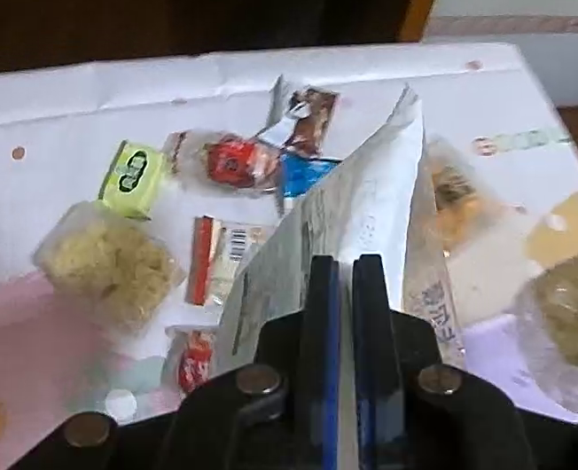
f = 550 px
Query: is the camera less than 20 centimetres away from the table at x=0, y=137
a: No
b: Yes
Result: a
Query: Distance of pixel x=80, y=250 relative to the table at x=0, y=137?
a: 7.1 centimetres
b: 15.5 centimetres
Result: b
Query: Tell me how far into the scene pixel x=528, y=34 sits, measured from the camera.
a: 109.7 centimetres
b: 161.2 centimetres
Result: a
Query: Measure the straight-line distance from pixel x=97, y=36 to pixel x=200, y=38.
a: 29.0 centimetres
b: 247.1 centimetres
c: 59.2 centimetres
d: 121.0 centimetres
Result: a
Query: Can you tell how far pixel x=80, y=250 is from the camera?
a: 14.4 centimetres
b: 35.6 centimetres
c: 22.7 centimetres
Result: b
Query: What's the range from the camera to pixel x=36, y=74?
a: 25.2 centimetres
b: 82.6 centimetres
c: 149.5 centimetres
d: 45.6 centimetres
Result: d
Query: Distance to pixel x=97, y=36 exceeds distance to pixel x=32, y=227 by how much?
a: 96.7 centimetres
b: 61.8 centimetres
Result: a
